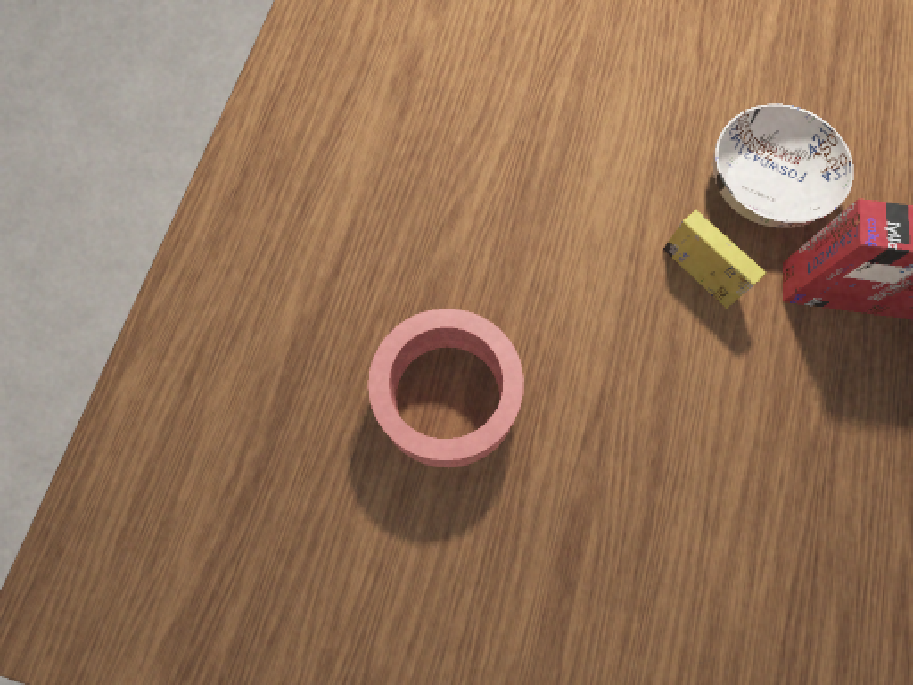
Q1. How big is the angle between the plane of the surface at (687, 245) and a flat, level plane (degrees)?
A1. 90

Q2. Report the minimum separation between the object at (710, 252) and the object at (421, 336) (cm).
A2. 15

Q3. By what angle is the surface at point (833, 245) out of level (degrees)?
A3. 90

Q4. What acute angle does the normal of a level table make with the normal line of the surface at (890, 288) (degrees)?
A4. 90

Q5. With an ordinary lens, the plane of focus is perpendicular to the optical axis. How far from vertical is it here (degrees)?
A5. 73

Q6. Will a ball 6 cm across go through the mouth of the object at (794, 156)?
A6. Yes

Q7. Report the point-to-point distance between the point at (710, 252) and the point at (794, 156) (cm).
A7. 14

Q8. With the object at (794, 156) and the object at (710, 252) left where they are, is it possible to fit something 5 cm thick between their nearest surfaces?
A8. No

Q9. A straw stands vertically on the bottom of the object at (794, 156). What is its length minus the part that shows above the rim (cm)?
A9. 3

